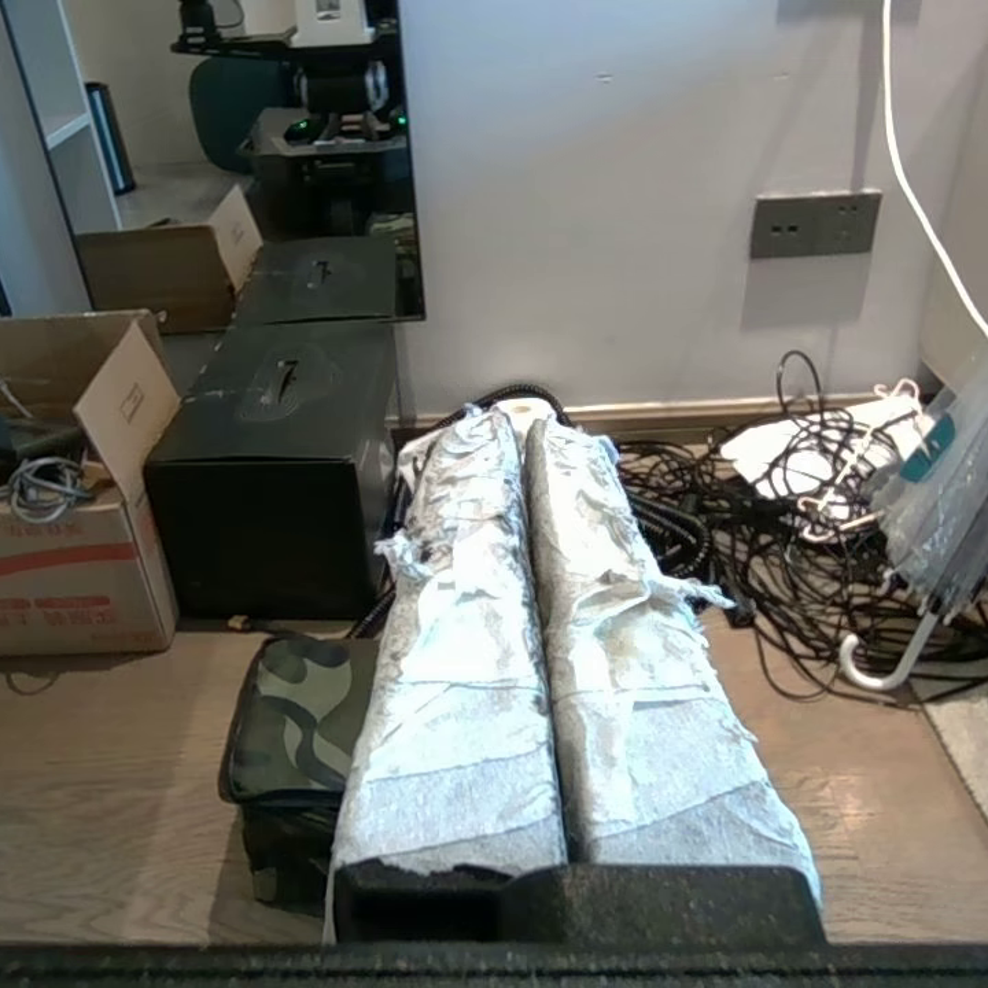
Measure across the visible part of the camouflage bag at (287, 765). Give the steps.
True size ≈ 24.1 cm
Edges: (257, 897), (316, 639)
Apparent size = sqrt((316 - 257)^2 + (897 - 639)^2) = 265 px
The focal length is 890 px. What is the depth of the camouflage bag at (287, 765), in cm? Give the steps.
Distance from the camera = focal length * true size / apparent size = 890 * 24.1 / 265 = 80.9 cm
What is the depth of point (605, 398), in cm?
141.8
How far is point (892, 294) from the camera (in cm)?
131.2
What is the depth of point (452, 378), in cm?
139.5
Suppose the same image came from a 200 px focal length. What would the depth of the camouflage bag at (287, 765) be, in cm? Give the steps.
Distance from the camera = focal length * true size / apparent size = 200 * 24.1 / 265 = 18.2 cm
